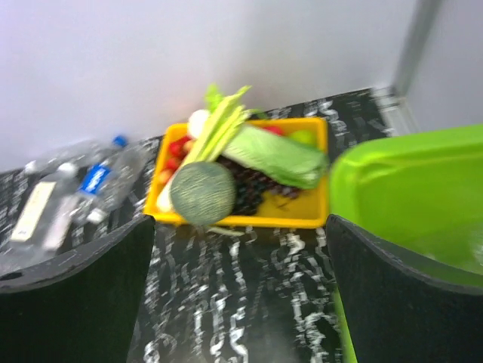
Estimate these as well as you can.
Q1. If a portrait-mode effect kept the foreground crisp and blurred the background, which of the melon at (x=204, y=192) or the bottle at (x=87, y=153) would end up sharper?
Options: the bottle | the melon
A1. the melon

Q2. If paint floods the photo upward from the bottom, does the bottle at (x=87, y=153) stay clear of it longer than the white cap at (x=96, y=215)?
Options: yes | no
A2. yes

Q3. Taking image rows numbered from the bottom, is the row of the white cap at (x=96, y=215) minus the row of the bottle at (x=87, y=153) positive or negative?
Options: negative | positive
A3. negative

Q4. To focus on the melon at (x=204, y=192) instead of the bottle at (x=87, y=153), should a photographer set the lens farther or nearer?
Options: farther | nearer
A4. nearer

